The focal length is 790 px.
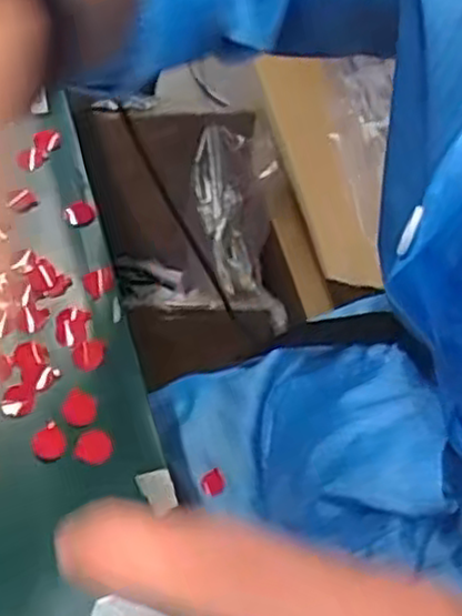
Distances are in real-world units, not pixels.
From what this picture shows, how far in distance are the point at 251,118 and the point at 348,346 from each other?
0.49 metres

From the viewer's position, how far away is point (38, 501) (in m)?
0.35

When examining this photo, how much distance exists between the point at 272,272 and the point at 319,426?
0.47 m

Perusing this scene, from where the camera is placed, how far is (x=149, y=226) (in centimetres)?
103.0

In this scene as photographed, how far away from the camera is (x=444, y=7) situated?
0.32 m

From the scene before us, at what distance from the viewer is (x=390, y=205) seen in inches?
16.46

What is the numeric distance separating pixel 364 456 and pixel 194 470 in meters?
0.14

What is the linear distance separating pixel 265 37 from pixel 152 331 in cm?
47.1

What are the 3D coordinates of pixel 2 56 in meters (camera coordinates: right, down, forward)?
(-0.072, -0.079, 0.242)

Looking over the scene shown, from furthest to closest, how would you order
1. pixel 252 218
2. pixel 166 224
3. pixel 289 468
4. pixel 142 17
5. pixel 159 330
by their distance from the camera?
pixel 166 224 → pixel 252 218 → pixel 159 330 → pixel 289 468 → pixel 142 17

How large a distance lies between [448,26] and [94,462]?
24.4 cm

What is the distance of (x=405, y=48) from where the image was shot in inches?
13.81

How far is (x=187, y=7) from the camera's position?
349 mm

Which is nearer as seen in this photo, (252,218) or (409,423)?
(409,423)

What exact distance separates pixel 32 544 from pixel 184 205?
719 millimetres

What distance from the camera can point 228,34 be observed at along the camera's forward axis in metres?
0.38

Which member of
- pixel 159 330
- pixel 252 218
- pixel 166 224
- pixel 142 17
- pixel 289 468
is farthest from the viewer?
pixel 166 224

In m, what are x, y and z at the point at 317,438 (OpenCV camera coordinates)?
(0.052, 0.079, 0.484)

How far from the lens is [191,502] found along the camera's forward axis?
52.2cm

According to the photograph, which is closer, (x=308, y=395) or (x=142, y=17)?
(x=142, y=17)

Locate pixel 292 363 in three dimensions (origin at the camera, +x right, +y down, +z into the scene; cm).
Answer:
(4.5, 4.1, 58.8)

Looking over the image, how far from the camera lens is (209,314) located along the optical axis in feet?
2.74

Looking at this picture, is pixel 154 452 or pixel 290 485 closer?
pixel 154 452
